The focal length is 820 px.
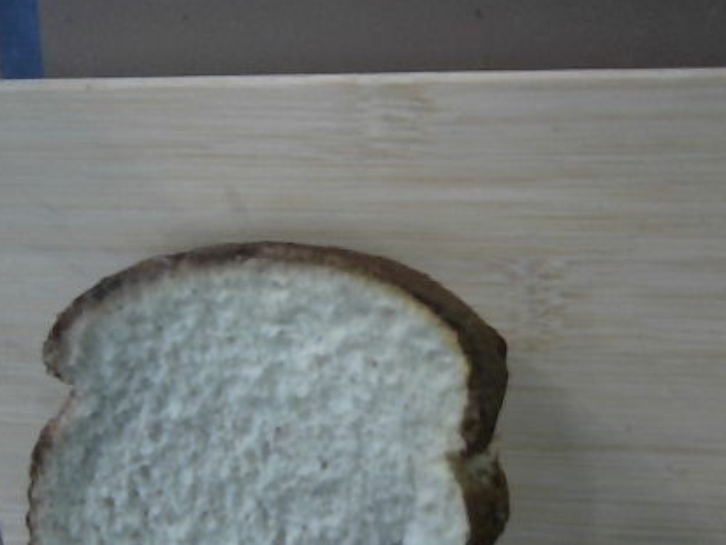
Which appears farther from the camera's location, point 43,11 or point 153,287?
point 43,11

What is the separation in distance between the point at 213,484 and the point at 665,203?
0.341ft

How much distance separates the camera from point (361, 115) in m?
0.162

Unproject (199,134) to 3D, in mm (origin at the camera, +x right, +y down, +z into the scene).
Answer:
(-33, -28, 167)

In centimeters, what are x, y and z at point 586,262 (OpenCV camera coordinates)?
(4.4, -0.2, 16.2)

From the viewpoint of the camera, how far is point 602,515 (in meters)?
0.169

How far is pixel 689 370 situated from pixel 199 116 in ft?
0.363

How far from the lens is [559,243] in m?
0.161

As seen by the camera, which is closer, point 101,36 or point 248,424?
point 248,424

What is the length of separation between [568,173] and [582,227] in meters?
0.011

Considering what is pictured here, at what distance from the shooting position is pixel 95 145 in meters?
0.170

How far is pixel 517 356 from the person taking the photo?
0.166 m

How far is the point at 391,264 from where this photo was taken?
0.520 feet

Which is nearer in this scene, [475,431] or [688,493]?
[475,431]

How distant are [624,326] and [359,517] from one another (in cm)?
6.5

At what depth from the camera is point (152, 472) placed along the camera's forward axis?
0.530 ft

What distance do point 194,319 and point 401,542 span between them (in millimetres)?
57

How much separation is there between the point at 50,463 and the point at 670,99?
14.0cm

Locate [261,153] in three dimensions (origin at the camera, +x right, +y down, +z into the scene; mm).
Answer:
(-20, -24, 166)

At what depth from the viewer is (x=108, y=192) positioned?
0.561 ft

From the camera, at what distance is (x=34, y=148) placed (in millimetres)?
172
